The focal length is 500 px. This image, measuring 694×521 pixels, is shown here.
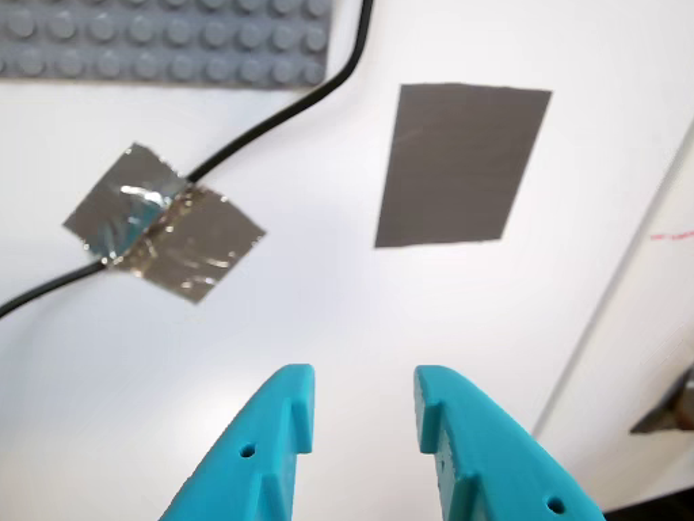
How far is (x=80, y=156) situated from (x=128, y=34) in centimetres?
3.4

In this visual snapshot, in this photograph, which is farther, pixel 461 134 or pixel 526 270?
pixel 526 270

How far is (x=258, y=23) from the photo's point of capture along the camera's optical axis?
0.118m

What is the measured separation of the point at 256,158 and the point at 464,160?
6.4 centimetres

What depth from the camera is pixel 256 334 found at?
0.570 feet

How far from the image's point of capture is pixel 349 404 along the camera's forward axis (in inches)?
8.34

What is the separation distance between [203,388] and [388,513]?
16.4cm

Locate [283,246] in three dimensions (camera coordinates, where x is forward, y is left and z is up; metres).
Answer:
(0.157, 0.020, 0.004)

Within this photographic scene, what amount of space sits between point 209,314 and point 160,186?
4.7 cm

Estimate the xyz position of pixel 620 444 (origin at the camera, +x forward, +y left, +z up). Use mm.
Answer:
(318, -166, -113)

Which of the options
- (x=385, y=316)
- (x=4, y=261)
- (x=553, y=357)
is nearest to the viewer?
(x=4, y=261)

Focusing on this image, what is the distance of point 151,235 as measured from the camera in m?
0.143

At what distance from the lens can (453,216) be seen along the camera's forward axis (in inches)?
6.72

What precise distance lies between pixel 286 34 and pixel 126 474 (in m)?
0.169

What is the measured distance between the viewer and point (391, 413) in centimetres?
22.5

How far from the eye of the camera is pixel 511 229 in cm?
18.3

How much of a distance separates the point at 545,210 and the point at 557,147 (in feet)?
0.078

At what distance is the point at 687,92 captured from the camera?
0.172 m

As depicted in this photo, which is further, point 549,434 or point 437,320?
point 549,434

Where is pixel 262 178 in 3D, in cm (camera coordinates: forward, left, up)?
(14.3, 2.4, 2.3)

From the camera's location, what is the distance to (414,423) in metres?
0.237

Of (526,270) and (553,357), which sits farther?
(553,357)

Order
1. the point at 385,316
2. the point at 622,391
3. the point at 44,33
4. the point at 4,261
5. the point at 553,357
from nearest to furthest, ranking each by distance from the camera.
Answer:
the point at 44,33 → the point at 4,261 → the point at 385,316 → the point at 553,357 → the point at 622,391
